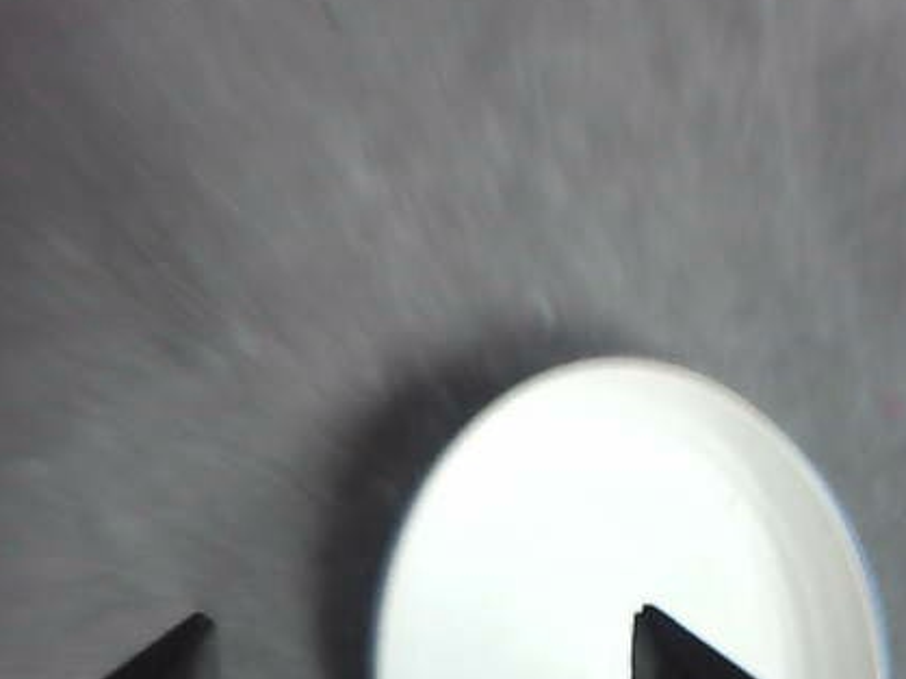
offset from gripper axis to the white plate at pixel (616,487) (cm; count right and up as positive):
6.5, -7.6
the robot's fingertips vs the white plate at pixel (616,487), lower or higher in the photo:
lower
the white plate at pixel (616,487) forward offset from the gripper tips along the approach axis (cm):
20.5
